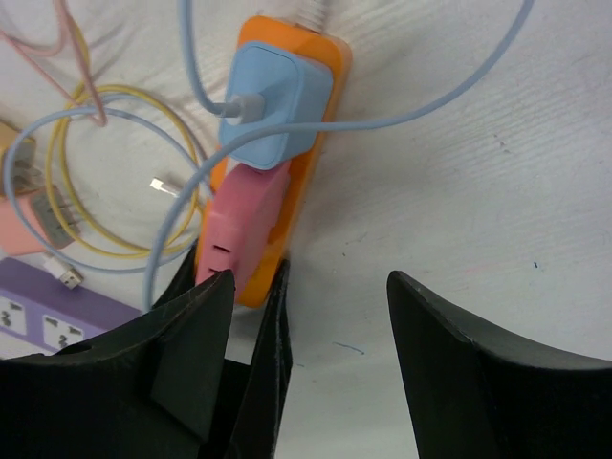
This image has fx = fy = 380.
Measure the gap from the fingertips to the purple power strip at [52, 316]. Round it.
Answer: ~24 centimetres
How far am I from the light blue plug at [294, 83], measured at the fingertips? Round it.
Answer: ~7 centimetres
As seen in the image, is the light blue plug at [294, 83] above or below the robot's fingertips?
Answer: above
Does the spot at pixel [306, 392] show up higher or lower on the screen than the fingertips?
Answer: lower
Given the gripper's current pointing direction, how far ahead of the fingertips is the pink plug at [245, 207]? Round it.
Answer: ~2 centimetres
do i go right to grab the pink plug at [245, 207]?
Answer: no
